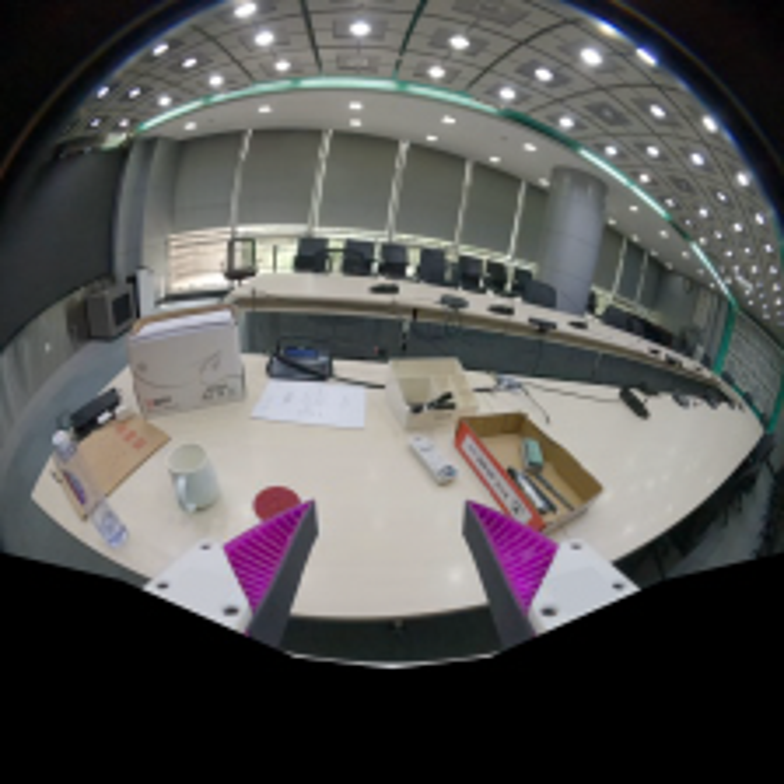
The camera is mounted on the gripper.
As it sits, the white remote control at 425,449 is 27 millimeters tall.
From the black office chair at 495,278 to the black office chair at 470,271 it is 677 millimeters.
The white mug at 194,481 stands 102 millimeters high.
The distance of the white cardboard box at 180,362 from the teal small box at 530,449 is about 894 millimeters.
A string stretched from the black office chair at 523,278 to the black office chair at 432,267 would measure 2230 millimeters.
